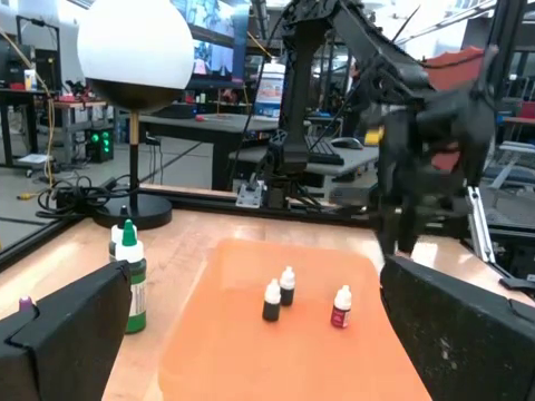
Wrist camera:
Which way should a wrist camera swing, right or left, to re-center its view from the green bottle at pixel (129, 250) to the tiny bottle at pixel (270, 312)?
right
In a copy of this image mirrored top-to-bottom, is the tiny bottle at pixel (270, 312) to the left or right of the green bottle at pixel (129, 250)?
right
